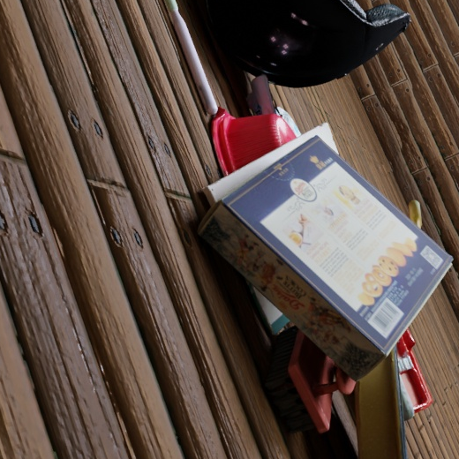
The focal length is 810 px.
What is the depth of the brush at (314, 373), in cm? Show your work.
Opposite edges: (286, 327), (325, 432)
True size across the view ≈ 10.0 cm
Apparent size = √((325 − 286)² + (432 − 327)²) = 112 px
Depth = focal length × true size ÷ apparent size = 810 × 10.0 ÷ 112 = 72.3 cm
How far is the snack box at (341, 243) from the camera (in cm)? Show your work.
Opposite edges: (236, 186), (399, 340)
True size across the view ≈ 19.7 cm
Apparent size = √((399 − 236)² + (340 − 186)²) = 224 px
Depth = focal length × true size ÷ apparent size = 810 × 19.7 ÷ 224 = 71.2 cm
